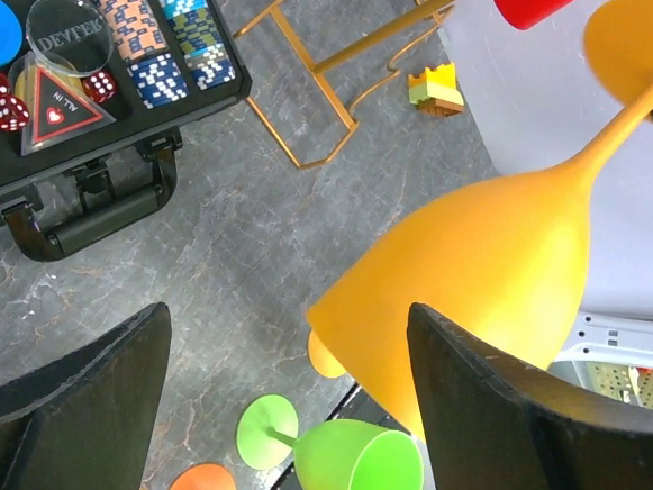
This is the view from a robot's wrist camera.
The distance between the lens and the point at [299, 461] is 403 millimetres.
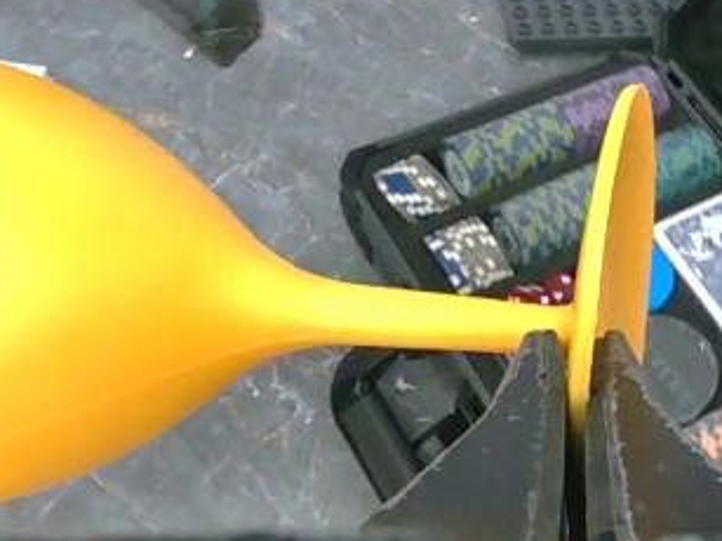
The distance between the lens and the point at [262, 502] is 523 millimetres.
